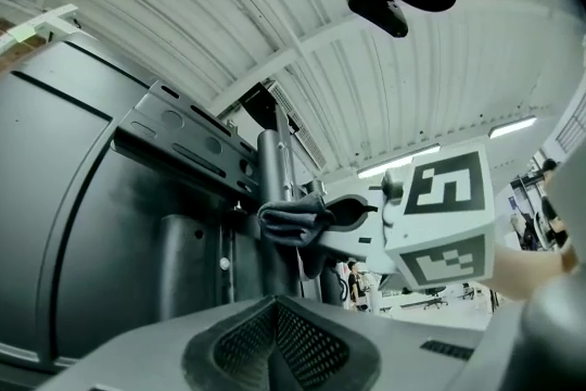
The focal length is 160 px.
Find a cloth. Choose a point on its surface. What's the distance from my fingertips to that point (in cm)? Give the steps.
Where the fingertips would meet: pixel (282, 291), depth: about 11.0 cm
Cloth: pixel (291, 224), depth: about 16.7 cm
Forward = object depth - fingertip depth = 16.7 - 11.0 = 5.7 cm
Right of the fingertips: about 1.2 cm
Down from the fingertips: about -4.4 cm
Total distance = sqrt(forward^2 + right^2 + down^2) = sqrt(5.7^2 + 1.2^2 + (-4.4)^2) = 7.3 cm
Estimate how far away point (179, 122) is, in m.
0.18
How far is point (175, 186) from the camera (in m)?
0.24
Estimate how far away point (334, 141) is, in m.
1.97
